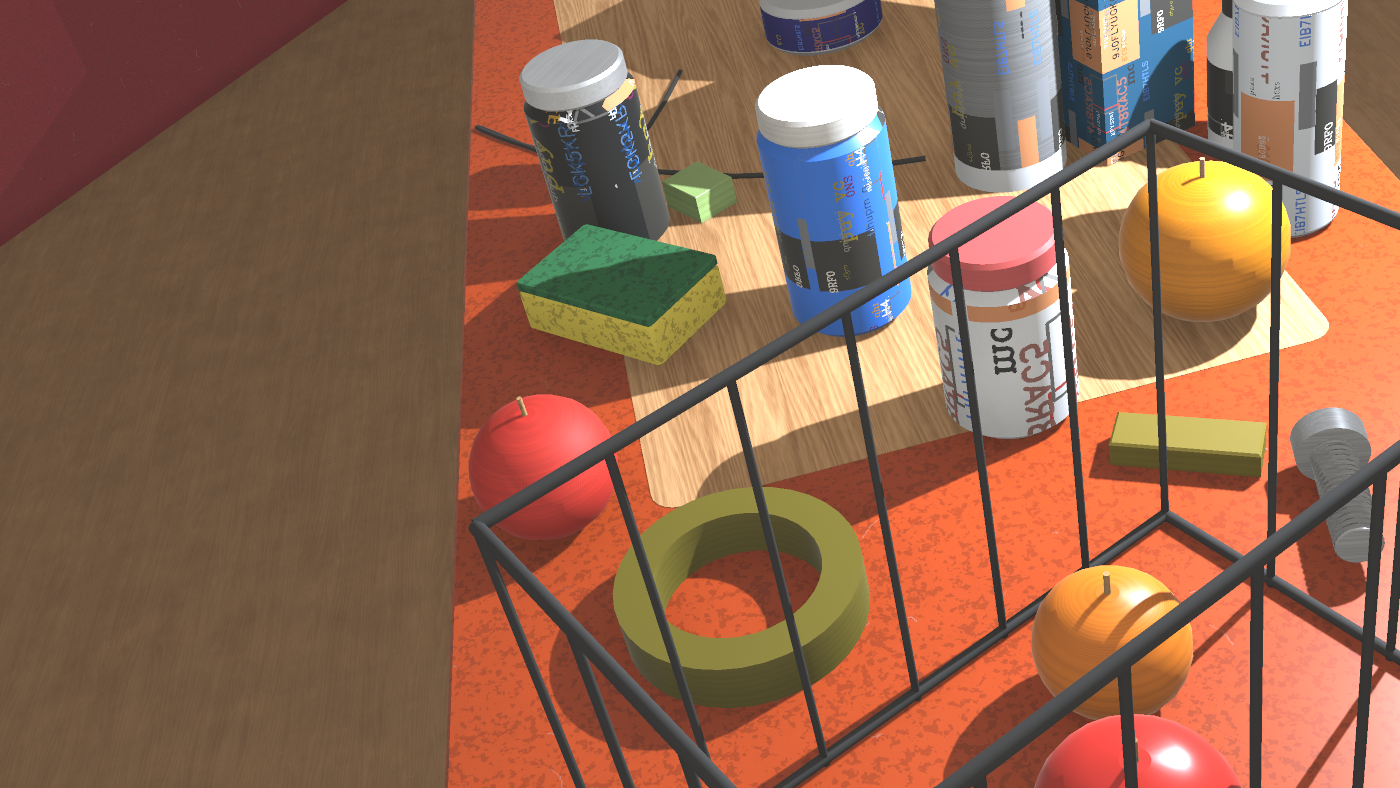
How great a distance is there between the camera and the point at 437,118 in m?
3.06

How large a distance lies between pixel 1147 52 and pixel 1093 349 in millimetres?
204

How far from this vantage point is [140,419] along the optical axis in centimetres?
244.7

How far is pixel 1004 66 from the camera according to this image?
0.88 metres

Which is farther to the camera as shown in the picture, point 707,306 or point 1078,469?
point 707,306

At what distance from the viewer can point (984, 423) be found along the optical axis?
74.9cm

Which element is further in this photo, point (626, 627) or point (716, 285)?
point (716, 285)

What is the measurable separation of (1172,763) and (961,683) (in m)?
0.14

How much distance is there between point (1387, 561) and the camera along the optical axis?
0.65 m

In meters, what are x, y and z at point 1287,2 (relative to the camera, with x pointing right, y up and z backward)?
(0.281, 0.187, -0.757)

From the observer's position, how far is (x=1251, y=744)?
0.45 meters

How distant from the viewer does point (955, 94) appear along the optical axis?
0.90m

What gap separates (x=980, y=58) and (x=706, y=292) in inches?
7.85

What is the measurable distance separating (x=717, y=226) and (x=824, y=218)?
0.18 m

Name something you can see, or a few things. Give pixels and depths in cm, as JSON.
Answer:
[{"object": "jar", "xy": [832, 193], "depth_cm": 78.6}]

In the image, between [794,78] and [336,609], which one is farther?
[336,609]

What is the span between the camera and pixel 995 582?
642mm

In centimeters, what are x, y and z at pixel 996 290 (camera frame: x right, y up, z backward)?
(13.1, 4.6, -70.0)
